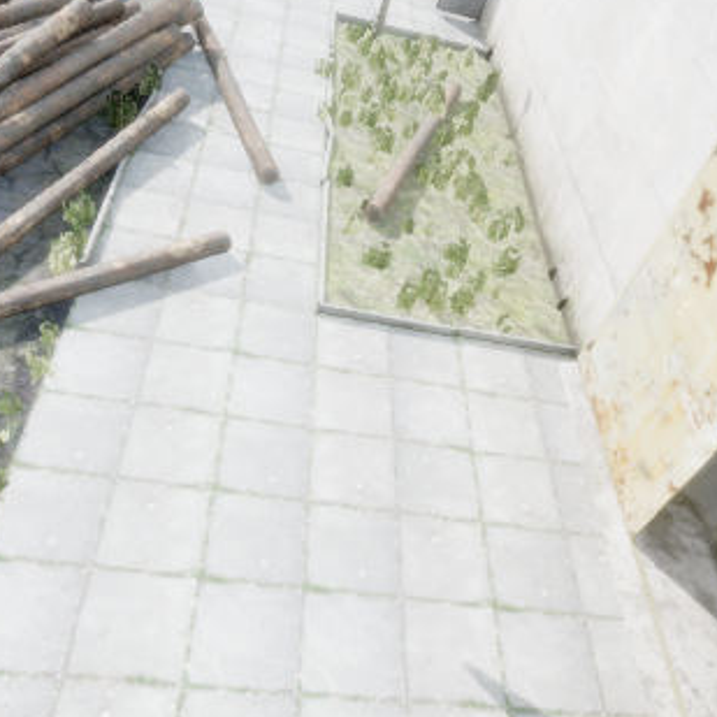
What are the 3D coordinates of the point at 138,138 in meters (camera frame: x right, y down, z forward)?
(-3.32, -3.34, 11.30)

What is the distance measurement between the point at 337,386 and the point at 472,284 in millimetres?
3066

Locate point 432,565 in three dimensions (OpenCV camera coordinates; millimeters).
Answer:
(793, 2180, 7833)

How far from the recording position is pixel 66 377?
839 centimetres

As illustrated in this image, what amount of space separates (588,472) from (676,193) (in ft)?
11.6

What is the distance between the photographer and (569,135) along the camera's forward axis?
12.1 m

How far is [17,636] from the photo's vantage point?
6.42 m

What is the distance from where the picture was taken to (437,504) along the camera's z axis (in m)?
8.38

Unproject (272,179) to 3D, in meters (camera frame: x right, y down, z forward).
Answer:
(-1.35, -2.83, 11.80)

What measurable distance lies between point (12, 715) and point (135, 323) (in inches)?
179

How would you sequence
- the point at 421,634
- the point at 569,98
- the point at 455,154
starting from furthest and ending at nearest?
the point at 455,154, the point at 569,98, the point at 421,634

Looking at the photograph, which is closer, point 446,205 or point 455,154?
point 446,205

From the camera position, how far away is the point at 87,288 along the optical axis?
913cm

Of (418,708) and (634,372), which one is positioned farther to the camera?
(634,372)

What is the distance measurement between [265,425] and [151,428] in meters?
1.25

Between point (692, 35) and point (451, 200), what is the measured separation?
4757 millimetres

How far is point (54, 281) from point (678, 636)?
8.08 meters

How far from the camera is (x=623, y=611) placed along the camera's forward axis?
798 cm

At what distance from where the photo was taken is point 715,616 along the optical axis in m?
8.10

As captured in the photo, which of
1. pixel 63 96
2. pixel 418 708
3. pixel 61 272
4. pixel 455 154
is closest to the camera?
pixel 418 708

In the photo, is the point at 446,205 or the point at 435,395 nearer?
the point at 435,395

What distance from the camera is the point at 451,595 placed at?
7.64 meters

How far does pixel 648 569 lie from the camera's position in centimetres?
832
